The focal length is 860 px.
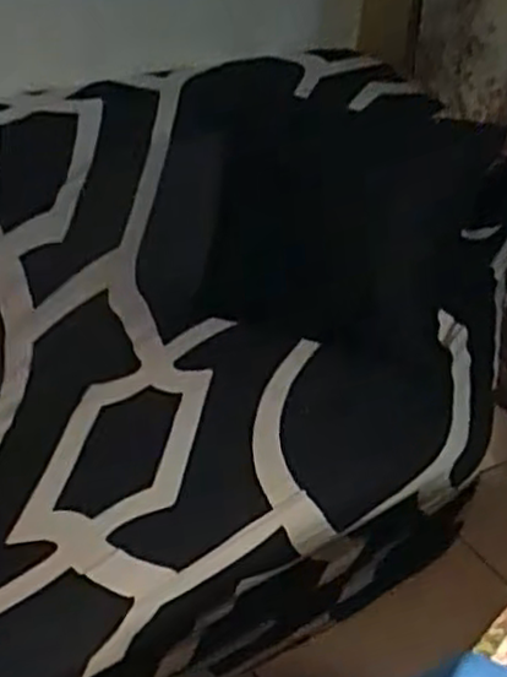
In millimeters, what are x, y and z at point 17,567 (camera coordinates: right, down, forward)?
(-260, 252, 923)

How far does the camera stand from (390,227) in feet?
4.25

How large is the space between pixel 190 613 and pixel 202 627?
0.03 m

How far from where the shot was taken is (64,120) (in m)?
1.29

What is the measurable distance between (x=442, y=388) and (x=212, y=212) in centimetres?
42.8

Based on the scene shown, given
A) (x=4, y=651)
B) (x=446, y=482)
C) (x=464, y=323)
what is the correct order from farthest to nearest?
(x=464, y=323) → (x=446, y=482) → (x=4, y=651)

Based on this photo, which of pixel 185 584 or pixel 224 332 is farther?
pixel 224 332

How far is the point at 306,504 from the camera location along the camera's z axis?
1.01 metres

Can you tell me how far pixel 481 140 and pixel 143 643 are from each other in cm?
78.8

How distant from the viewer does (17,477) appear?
41.61 inches

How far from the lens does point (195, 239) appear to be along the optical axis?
1.30 m

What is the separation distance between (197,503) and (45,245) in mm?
432

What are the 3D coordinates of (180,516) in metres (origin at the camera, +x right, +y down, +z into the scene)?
(-0.085, 0.207, 0.978)

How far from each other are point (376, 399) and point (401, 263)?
22.1 cm

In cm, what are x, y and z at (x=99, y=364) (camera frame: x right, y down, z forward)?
(-21.6, 3.9, 120.6)

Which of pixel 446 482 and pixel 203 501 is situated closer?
pixel 203 501

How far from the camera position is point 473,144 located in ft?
3.94

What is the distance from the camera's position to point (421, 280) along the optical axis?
1.26m

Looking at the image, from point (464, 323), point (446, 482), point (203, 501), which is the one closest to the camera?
point (203, 501)

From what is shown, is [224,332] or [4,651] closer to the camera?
[4,651]

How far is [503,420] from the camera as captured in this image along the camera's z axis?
159.3 centimetres

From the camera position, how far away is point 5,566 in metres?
0.92

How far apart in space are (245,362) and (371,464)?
0.795ft
